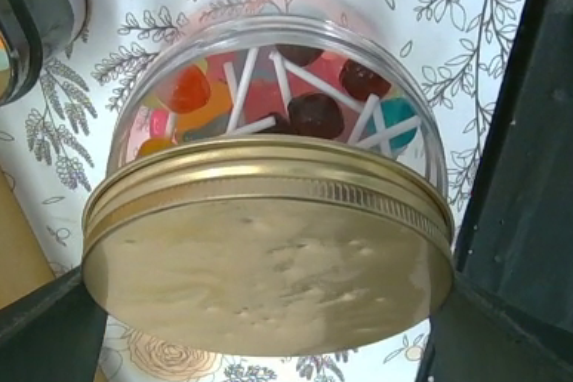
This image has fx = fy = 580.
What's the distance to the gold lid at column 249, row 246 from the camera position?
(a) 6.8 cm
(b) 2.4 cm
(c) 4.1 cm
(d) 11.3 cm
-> d
